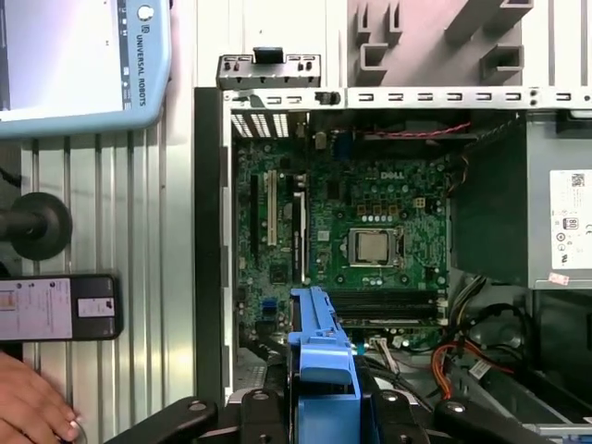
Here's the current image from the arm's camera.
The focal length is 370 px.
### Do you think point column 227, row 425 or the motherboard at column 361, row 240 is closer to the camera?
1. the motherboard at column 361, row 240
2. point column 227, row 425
2.

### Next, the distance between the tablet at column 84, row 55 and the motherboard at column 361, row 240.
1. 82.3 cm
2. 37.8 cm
2.

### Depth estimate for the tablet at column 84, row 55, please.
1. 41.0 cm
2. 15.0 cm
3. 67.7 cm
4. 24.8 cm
1.

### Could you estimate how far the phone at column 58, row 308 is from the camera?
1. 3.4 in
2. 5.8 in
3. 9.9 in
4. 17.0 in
4.

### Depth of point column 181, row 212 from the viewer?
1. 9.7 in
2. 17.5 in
2.

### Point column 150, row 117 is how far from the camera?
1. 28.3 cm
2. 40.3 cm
2.

